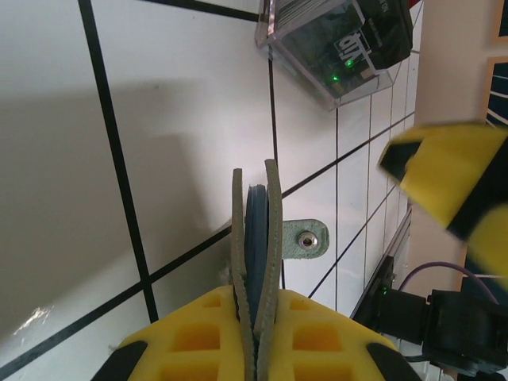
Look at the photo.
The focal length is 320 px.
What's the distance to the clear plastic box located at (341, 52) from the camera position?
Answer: 7.1 inches
